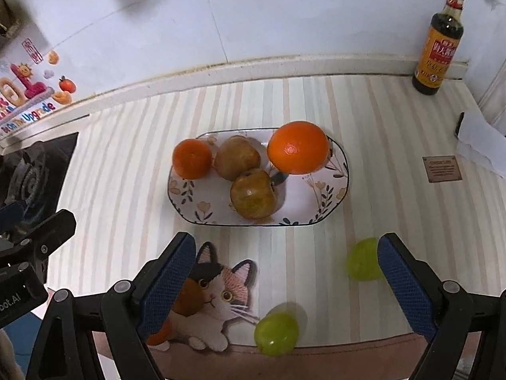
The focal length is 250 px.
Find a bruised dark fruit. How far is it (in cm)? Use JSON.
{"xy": [252, 195], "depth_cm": 29.8}
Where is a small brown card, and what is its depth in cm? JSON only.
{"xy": [441, 168], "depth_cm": 36.2}
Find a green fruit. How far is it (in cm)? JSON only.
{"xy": [277, 331], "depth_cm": 23.9}
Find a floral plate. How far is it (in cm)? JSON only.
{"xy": [308, 199], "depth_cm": 35.0}
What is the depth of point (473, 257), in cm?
28.8
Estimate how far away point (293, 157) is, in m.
0.317
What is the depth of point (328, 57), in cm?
44.4
